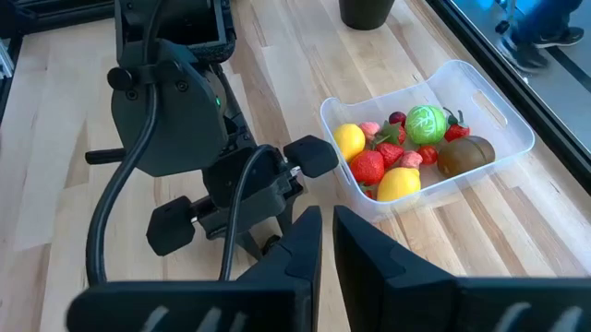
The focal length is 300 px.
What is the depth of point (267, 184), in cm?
24.4
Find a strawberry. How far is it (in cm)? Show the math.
Location: (366, 166)
Opposite edges: (367, 150), (367, 184)
Size in the image = 184 - 150 = 34 px
Physical size ≈ 4.1 cm
Distance from the camera = focal length · physical size / size in the image = 300 · 4.1 / 34 = 36.2 cm
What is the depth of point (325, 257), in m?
0.332
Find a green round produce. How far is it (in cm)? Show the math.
Location: (426, 127)
Opposite edges: (405, 124), (446, 124)
Size in the image = 446 - 405 = 41 px
Physical size ≈ 4.8 cm
Distance from the camera = focal length · physical size / size in the image = 300 · 4.8 / 41 = 35.1 cm
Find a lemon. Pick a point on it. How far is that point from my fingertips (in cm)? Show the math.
Where the fingertips would meet: at (330, 218), depth ≈ 10.9 cm
Lemon: at (349, 137), depth ≈ 35.9 cm
Ahead = object depth - fingertip depth = 35.9 - 10.9 = 25.0 cm
Right of the fingertips ≈ 4.7 cm
Down from the fingertips ≈ -5.3 cm
Distance = √(ahead² + right² + down²) = √(25.0² + 4.7² + (-5.3)²) = 26.0 cm
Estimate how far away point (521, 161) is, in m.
0.379
